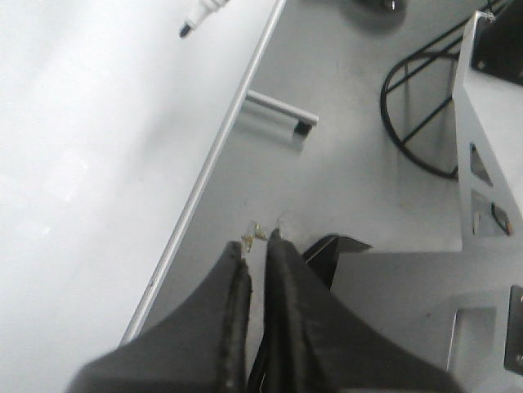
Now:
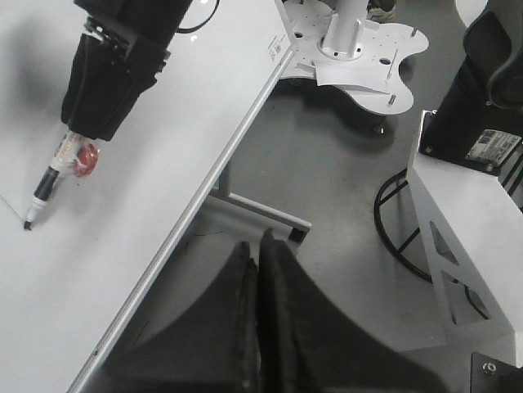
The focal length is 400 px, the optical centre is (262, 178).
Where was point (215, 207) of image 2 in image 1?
hidden
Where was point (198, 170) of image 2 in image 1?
[225, 90]
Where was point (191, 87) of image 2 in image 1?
out of view
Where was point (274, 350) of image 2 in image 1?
on the gripper
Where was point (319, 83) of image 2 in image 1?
out of view
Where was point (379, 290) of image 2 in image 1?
[381, 179]
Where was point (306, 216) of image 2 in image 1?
[311, 107]
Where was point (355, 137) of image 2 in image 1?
[365, 16]
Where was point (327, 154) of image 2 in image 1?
[334, 36]
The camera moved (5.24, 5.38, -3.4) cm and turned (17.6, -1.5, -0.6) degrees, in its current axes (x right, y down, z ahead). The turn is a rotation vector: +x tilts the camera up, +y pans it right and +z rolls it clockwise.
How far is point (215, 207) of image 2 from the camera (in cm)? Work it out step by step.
In image 1: hidden, so can't triangulate
Depth ≈ 141.7 cm
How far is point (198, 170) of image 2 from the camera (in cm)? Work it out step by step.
In image 1: (225, 90)
Lens distortion: small
Without the rotation = (225, 90) rotated by (-17.6, 1.5, 0.6) degrees = (236, 214)
Disparity in y = 214 − 170 = 44 px
Pixels from centre = 214 − 178 = 36 px
Depth = (focal length × move down − pixels from centre × move ahead) ÷ disparity = (400 × 5.38 − 36 × (-3.4)) ÷ 44 = (2152 − (-122.4)) ÷ 44 = 2274.4 ÷ 44 = 51.7 cm
